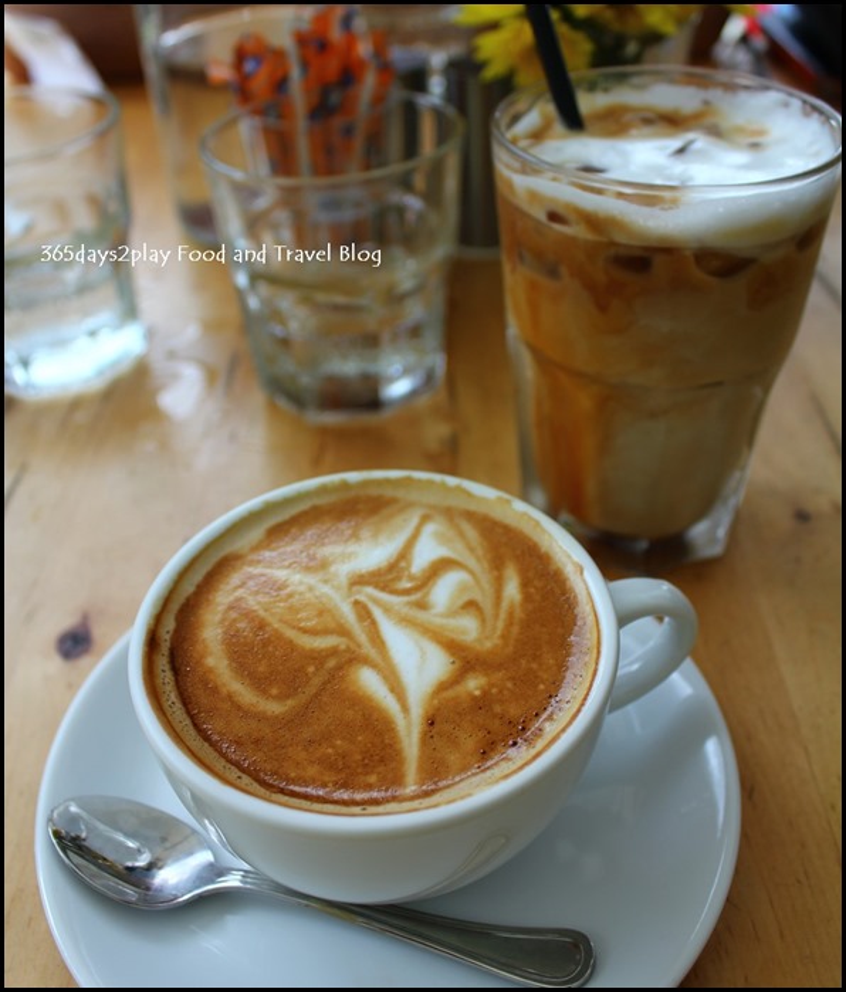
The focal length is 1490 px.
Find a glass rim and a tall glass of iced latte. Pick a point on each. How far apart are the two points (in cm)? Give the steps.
Glass rim: pixel (667, 74), depth ≈ 41.3 cm
Tall glass of iced latte: pixel (656, 290), depth ≈ 36.0 cm
Gap across the image ≈ 6.8 cm
Depth gap = 41.3 - 36.0 = 5.3 cm
Total distance = sqrt(gap across the image^2 + depth gap^2) = sqrt(6.8^2 + 5.3^2) = 8.6 cm
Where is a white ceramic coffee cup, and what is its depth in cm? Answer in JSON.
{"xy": [427, 829], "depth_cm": 28.3}
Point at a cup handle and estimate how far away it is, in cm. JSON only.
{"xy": [663, 640], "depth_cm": 33.5}
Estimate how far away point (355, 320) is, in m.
0.481
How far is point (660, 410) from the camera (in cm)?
39.1
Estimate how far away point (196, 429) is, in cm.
47.5
